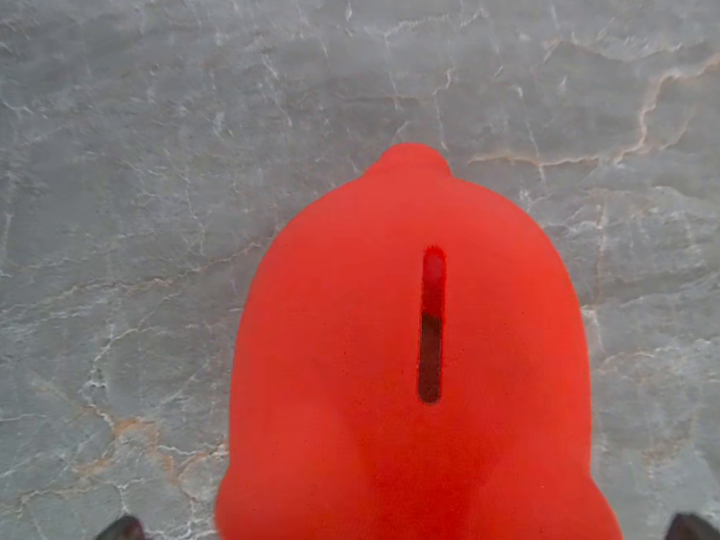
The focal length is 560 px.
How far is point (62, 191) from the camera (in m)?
0.230
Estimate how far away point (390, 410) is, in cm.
11.6
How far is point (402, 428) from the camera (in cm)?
11.5
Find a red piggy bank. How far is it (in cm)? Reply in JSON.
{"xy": [407, 496], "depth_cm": 11.1}
